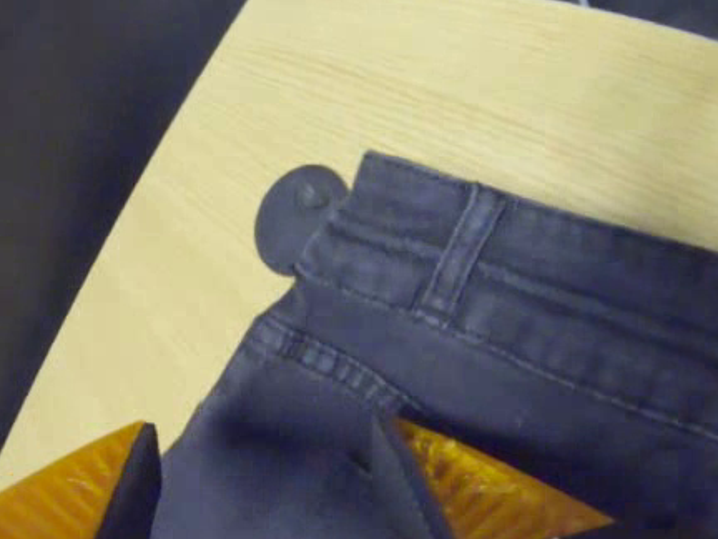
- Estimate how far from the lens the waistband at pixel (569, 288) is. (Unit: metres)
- 0.160 metres
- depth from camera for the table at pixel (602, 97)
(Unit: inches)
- 7.2 inches
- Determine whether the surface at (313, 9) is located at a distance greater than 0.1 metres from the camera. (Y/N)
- Y
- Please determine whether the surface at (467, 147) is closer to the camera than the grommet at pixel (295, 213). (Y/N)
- Y
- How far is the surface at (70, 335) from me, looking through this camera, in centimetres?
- 35.2 centimetres
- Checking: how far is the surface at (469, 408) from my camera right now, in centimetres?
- 16.5 centimetres
